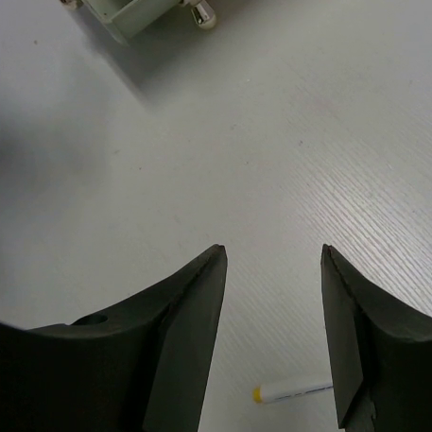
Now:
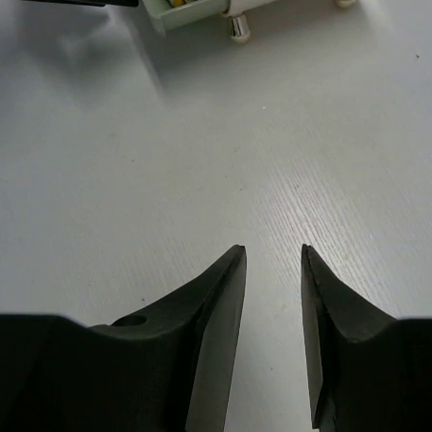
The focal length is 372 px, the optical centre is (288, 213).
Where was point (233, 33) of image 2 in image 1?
[201, 21]
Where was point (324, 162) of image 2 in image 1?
[321, 110]
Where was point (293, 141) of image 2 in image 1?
[285, 101]
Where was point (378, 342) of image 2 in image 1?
on the gripper
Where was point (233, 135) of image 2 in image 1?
[225, 115]
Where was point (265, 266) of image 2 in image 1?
[290, 228]
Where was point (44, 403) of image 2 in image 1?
on the gripper
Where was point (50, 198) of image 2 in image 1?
[76, 225]
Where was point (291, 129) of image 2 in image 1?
[280, 91]
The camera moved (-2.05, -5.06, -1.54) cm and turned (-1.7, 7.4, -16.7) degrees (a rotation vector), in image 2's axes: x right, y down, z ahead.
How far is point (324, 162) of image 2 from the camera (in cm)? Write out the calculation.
Match in image 1: (321, 110)
Lens distortion: small
With the camera's turn undone = (321, 110) rotated by (1.7, -7.4, 16.7) degrees = (303, 106)
Shift in y = 106 − 162 = -56 px
Pixels from centre = 106 − 213 = -107 px
Depth = (focal length × move down − pixels from centre × move ahead) ÷ shift = (372 × (-5.06) − (-107) × (-1.54)) ÷ (-56) = (-1882.32 − 164.78) ÷ (-56) = -2047.1 ÷ (-56) = 36.6 cm
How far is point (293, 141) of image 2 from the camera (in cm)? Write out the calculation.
Match in image 1: (285, 101)
Lens distortion: small
With the camera's turn undone = (285, 101) rotated by (1.7, -7.4, 16.7) degrees = (272, 85)
Shift in y = 85 − 141 = -56 px
Pixels from centre = 85 − 213 = -128 px
Depth = (focal length × move down − pixels from centre × move ahead) ÷ shift = (372 × (-5.06) − (-128) × (-1.54)) ÷ (-56) = (-1882.32 − 197.12) ÷ (-56) = -2079.44 ÷ (-56) = 37.1 cm
